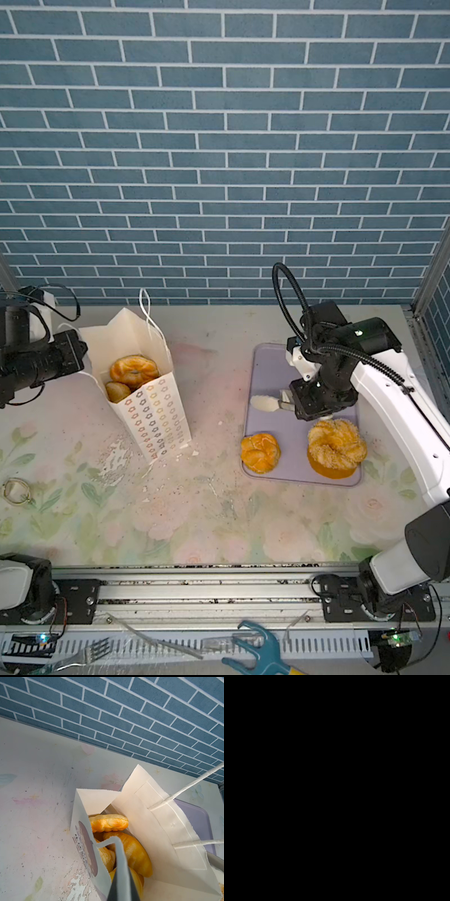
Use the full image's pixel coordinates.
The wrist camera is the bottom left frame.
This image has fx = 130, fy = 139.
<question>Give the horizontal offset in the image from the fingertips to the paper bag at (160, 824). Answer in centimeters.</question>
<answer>6.5 centimeters right</answer>
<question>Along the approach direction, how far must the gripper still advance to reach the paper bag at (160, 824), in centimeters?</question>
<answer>around 10.5 centimeters</answer>
